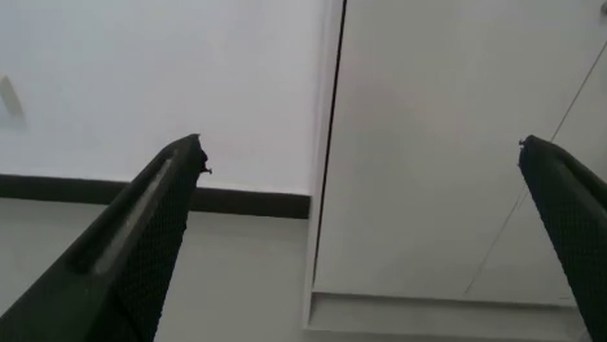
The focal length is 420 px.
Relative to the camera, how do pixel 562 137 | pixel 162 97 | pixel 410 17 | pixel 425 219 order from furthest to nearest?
pixel 162 97
pixel 425 219
pixel 562 137
pixel 410 17

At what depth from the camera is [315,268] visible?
2.230 feet

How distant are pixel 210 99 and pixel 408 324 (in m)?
0.60

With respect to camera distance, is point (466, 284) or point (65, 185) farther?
point (65, 185)

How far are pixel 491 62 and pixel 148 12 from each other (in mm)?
568

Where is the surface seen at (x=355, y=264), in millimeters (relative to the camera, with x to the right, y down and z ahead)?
(82, 151, 671)

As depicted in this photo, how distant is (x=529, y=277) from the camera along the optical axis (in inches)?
27.78

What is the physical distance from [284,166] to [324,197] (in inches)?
14.68

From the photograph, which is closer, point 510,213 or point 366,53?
point 366,53

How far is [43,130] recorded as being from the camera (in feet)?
2.91

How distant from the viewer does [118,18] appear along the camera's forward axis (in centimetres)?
73.3

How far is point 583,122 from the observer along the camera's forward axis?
1.564 feet

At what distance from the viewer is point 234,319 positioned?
842mm

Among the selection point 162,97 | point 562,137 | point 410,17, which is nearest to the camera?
point 410,17

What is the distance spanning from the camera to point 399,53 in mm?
423

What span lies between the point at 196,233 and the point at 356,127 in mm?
604

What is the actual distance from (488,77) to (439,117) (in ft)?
0.23

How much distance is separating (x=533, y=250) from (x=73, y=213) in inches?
37.90

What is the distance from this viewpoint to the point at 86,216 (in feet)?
3.23

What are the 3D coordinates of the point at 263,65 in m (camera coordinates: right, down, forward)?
(-0.074, -0.193, 0.773)

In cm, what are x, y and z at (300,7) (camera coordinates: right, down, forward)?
(-0.5, -27.5, 70.2)

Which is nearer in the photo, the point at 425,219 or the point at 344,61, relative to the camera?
the point at 344,61

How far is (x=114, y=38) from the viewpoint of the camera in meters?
0.76
